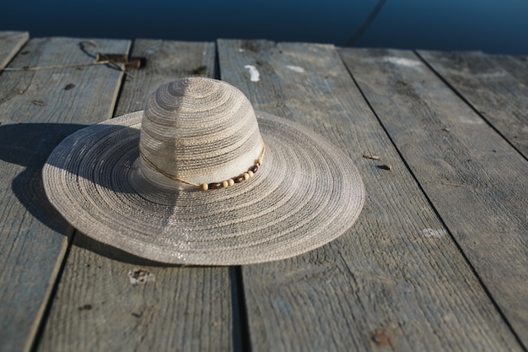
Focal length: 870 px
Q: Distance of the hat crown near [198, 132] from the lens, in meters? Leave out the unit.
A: 1.17
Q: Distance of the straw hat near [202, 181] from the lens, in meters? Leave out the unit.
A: 1.20
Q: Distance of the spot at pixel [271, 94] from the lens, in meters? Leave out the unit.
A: 1.59
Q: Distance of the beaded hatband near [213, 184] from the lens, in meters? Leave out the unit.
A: 1.20
